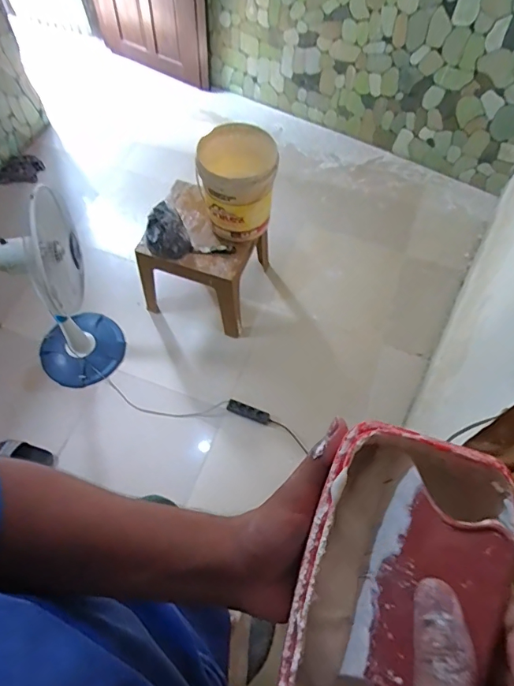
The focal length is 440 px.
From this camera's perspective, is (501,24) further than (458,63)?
No

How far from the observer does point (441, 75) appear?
2369mm

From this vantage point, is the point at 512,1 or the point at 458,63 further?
the point at 458,63

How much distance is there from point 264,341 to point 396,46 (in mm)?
1724

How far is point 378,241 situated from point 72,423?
1.871 meters

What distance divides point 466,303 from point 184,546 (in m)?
2.106

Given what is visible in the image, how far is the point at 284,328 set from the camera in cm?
221.1

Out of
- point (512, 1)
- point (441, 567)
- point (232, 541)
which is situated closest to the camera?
point (441, 567)

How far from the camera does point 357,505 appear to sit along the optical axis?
26.3cm

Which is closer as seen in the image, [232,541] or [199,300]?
[232,541]

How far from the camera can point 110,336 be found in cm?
224.3

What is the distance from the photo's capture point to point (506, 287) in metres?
1.510

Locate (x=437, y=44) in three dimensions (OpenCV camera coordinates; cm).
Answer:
(92.3, -152.2, 226.5)

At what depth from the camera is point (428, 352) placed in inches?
90.77

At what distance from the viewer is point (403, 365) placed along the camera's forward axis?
88.90 inches

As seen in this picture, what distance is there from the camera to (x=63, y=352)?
2123 mm

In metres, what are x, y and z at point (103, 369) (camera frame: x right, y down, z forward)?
(-0.744, 0.128, 2.156)

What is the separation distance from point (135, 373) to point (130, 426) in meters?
0.260

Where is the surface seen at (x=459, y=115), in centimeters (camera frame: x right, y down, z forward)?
(112.3, -125.8, 245.8)

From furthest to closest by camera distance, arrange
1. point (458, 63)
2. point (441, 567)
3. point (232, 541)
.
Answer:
point (458, 63) > point (232, 541) > point (441, 567)

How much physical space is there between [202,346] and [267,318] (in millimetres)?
378

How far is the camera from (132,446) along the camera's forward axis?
215.4 cm

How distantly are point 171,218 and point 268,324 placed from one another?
768 mm
